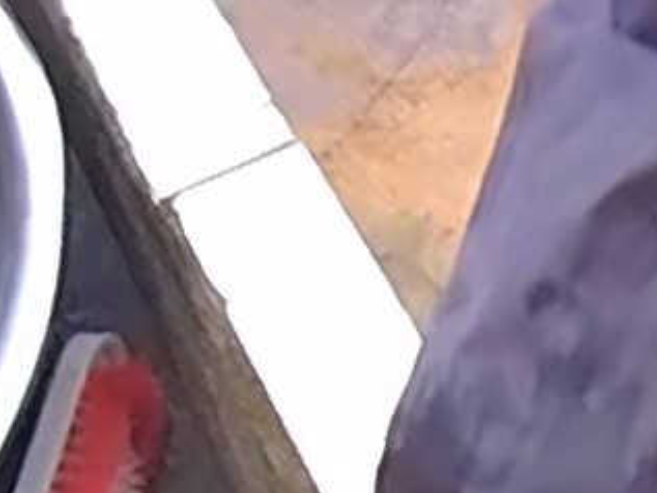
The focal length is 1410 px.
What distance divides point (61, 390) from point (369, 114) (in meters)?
0.810

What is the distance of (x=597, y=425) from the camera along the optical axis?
1.016 feet

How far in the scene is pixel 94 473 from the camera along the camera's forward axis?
1.954 feet

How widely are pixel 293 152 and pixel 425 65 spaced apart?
915 millimetres

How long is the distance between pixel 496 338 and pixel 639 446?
0.038 meters

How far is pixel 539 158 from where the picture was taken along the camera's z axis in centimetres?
33.0

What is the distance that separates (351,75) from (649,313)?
110.6 cm

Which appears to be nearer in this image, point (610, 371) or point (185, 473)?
point (610, 371)

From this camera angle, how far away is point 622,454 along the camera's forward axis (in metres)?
0.308

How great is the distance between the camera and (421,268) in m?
1.286

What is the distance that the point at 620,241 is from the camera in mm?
319

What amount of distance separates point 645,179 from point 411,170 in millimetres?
1010

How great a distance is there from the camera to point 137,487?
0.612 m

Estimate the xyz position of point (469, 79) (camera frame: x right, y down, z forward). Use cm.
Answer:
(13.7, -16.3, 138.1)

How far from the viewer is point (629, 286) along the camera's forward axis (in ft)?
1.042

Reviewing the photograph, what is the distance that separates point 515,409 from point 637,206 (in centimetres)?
5.3

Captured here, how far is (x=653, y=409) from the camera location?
0.309m

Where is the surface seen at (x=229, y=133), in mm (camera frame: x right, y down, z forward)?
(-36, -41, 507)

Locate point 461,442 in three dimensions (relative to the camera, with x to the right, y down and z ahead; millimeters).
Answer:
(29, 43, 313)
